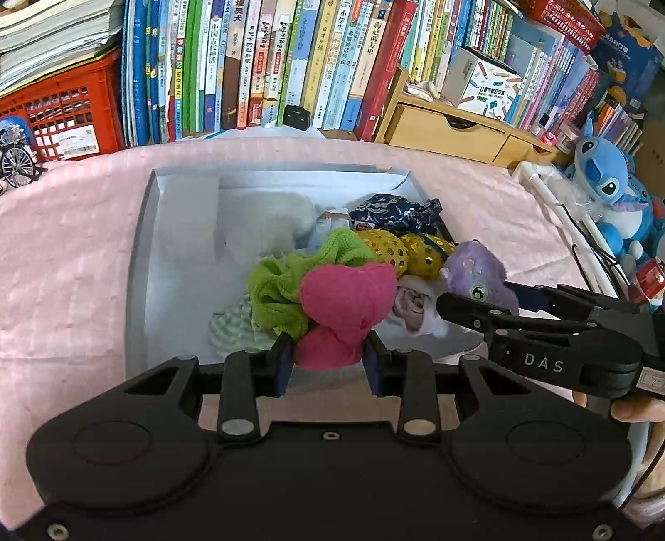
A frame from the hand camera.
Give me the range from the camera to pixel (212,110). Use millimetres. 364
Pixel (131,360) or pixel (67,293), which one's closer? pixel (131,360)
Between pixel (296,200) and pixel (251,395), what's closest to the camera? pixel (251,395)
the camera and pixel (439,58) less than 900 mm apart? yep
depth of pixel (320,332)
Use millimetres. 131
